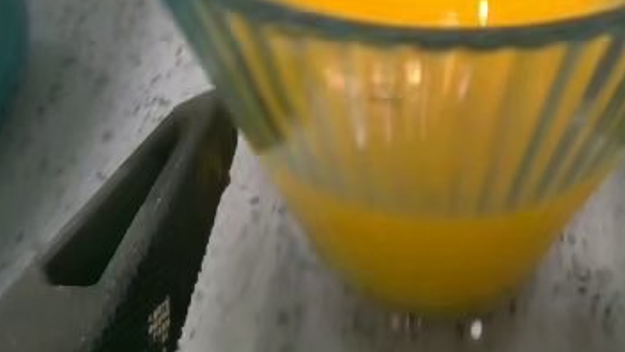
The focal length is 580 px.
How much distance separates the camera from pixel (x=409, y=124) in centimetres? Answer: 6.1 centimeters
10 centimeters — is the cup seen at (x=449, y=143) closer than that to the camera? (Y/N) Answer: Y
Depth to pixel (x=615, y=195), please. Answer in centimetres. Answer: 14.9 centimeters
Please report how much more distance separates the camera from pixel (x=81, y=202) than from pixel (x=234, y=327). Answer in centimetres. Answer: 2.4 centimeters
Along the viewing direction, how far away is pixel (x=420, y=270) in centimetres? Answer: 10.6 centimeters
